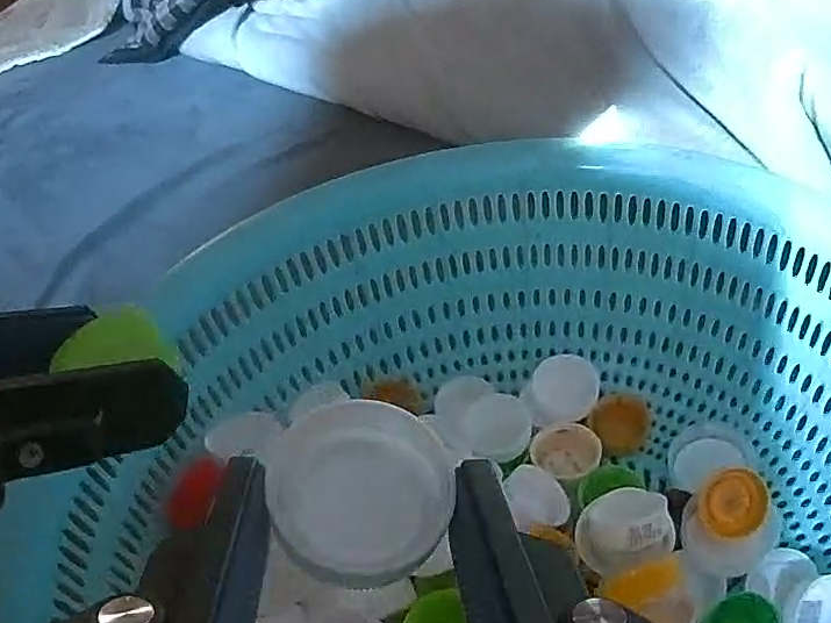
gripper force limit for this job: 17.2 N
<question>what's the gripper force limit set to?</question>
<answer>17.2 N</answer>
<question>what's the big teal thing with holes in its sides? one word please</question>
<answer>basket</answer>
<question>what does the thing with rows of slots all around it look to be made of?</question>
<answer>it looks like plastic.</answer>
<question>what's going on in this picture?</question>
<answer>black gripper jaws are holding a round white cap over a teal basket full of colourful caps, with some fabric behind it.</answer>
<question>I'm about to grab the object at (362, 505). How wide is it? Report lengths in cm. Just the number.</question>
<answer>3.2</answer>
